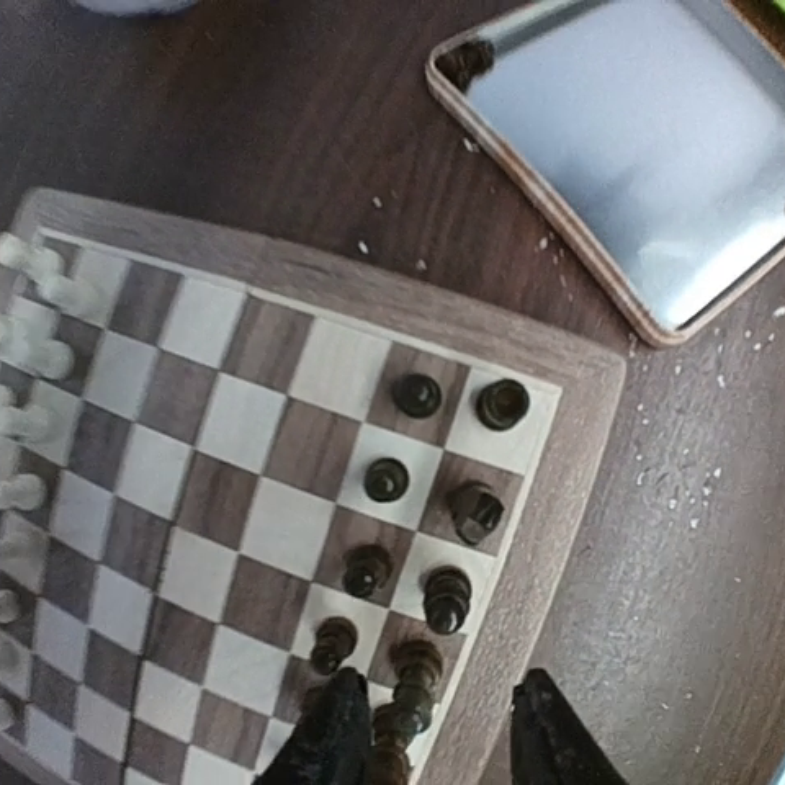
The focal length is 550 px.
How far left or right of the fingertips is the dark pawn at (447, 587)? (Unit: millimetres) 2 mm to the right
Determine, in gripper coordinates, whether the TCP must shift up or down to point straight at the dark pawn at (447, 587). down
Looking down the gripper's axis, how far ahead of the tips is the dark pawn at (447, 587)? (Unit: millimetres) about 66 mm
